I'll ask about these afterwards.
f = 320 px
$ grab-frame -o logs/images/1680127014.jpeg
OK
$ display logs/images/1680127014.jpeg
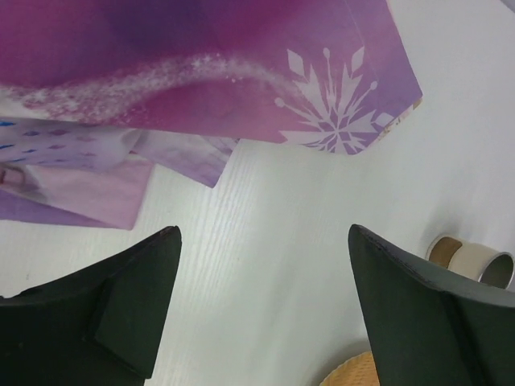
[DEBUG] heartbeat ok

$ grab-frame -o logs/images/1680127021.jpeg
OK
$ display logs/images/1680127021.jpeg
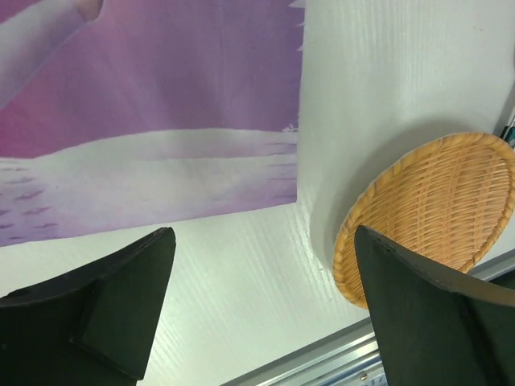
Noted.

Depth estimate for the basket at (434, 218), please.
Approximately 27.2 cm.

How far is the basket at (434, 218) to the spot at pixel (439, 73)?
12.3 cm or so.

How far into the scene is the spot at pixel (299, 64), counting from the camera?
Estimated at 18.1 cm.

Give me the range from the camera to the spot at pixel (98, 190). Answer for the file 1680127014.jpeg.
Approximately 26.3 cm.

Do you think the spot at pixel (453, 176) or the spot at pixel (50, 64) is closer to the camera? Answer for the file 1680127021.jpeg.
The spot at pixel (50, 64) is closest.

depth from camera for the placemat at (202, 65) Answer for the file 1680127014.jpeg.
Estimated at 23.9 cm.

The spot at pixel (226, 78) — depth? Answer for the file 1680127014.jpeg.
Approximately 25.3 cm.

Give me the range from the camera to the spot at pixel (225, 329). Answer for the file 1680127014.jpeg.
It's roughly 35.4 cm from the lens.

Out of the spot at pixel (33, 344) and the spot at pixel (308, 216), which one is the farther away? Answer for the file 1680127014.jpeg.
The spot at pixel (308, 216), I'd say.

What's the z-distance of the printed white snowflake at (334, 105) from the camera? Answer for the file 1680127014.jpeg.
Estimated at 33.2 cm.

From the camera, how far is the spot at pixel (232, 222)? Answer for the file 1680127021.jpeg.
I'd estimate 22.3 cm.

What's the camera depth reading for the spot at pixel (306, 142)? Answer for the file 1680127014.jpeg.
About 31.4 cm from the camera.

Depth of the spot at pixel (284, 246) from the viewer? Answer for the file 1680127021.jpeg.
24.9 cm or so.

